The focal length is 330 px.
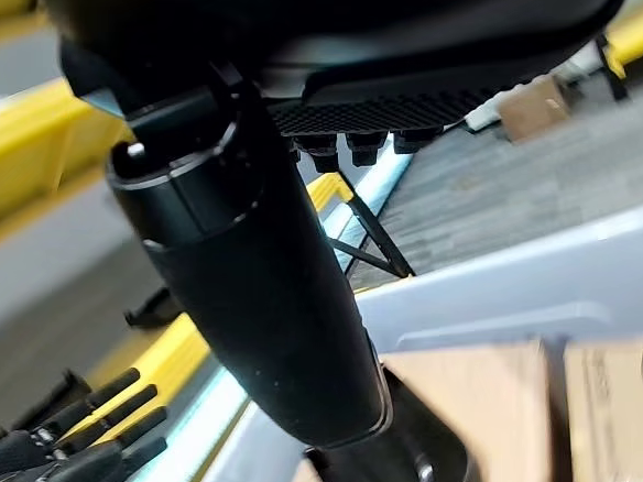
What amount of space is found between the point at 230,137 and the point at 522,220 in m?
1.233

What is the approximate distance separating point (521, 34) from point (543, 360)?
348 mm

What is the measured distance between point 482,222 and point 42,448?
1.271 meters

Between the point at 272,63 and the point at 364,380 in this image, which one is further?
the point at 364,380

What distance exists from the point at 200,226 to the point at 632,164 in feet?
4.303

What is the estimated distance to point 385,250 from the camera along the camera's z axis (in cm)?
92.1

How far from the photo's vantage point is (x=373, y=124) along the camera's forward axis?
70 millimetres

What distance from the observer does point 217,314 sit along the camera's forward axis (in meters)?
0.061

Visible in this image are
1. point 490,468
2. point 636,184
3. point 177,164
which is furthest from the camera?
point 636,184

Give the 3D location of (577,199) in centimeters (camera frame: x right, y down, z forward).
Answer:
(77.8, -12.5, 99.5)

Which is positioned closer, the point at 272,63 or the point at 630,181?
the point at 272,63

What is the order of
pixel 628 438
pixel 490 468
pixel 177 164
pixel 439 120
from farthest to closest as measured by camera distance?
pixel 490 468, pixel 628 438, pixel 439 120, pixel 177 164

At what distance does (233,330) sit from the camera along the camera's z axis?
2.48 inches

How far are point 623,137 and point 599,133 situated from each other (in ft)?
0.343

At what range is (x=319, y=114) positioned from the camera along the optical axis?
64 mm

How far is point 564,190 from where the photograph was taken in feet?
3.480

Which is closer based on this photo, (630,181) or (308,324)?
(308,324)

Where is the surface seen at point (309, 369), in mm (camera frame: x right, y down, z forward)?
(-2, 27, 68)

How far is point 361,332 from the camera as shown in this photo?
0.262ft

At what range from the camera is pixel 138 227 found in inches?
2.12

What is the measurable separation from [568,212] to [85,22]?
3.964ft

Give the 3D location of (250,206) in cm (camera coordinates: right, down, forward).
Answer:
(-1.1, -0.5, 5.3)

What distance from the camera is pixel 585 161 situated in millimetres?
1100
